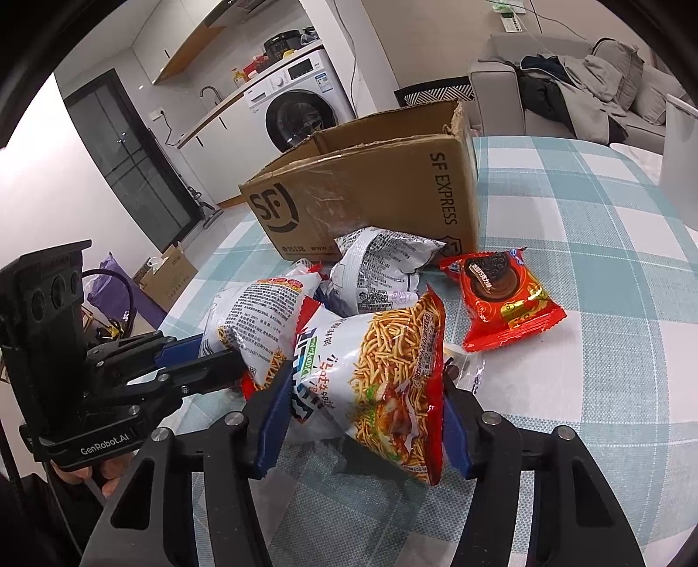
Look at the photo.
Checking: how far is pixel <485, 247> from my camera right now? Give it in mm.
229 mm.
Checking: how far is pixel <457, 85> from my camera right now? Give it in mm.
1565 mm.
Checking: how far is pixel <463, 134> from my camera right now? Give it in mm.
159 mm.
